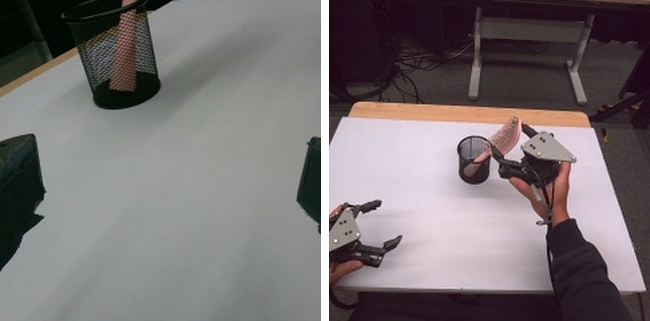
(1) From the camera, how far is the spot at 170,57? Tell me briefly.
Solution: I'd say 409 mm.
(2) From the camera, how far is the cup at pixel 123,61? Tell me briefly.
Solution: I'd say 294 mm.
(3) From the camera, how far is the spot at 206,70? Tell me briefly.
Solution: I'd say 361 mm.
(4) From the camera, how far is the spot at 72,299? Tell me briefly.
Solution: I'd say 162 mm.
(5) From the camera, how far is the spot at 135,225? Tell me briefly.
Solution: I'd say 195 mm.
